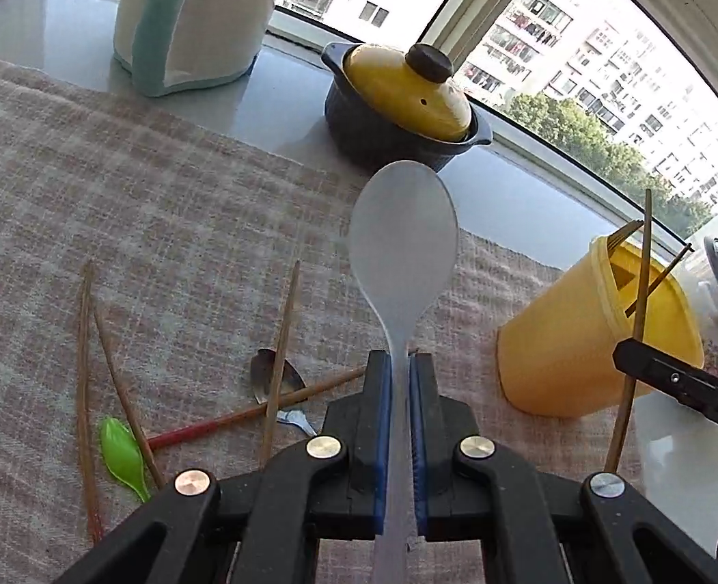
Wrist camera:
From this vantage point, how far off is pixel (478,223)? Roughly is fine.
About 0.45 m.
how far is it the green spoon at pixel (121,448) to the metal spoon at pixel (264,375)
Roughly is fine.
About 0.10 m.
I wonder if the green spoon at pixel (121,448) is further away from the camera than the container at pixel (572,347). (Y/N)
N.
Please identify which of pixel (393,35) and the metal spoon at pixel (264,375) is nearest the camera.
The metal spoon at pixel (264,375).
